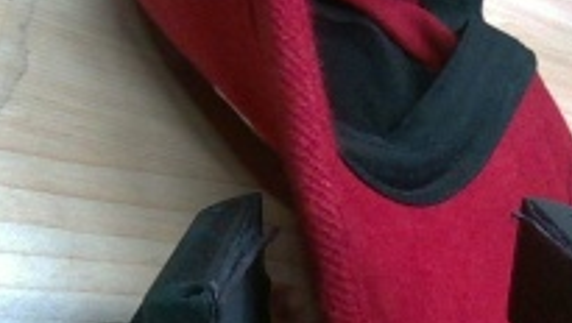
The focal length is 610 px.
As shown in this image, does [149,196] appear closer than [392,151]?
Yes

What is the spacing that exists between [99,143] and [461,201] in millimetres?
112

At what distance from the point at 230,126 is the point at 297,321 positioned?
0.07 m

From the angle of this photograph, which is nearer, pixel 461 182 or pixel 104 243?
pixel 104 243

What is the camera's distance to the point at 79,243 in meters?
0.15

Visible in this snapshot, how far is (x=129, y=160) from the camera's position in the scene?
0.17m

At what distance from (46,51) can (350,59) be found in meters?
0.11

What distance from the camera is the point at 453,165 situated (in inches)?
7.89

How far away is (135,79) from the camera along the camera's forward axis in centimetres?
19.3

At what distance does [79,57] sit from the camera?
190 millimetres

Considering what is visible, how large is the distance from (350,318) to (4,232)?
87 millimetres

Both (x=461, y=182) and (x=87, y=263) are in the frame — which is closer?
(x=87, y=263)

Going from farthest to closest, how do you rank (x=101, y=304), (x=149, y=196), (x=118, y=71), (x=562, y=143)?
1. (x=562, y=143)
2. (x=118, y=71)
3. (x=149, y=196)
4. (x=101, y=304)

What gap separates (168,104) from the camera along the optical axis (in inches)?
7.54

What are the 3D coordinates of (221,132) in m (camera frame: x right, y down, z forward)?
(-0.019, -0.009, 0.192)

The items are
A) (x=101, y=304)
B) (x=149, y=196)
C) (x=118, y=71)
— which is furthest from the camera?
(x=118, y=71)

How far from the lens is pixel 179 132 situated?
0.19 meters

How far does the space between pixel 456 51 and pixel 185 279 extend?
0.592ft

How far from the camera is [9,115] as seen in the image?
166mm

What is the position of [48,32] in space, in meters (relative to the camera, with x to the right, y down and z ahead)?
(-0.070, -0.038, 0.192)

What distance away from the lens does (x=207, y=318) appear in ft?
0.24

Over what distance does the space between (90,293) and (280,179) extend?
0.07 metres

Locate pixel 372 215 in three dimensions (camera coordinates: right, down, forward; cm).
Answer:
(2.6, 1.6, 17.9)
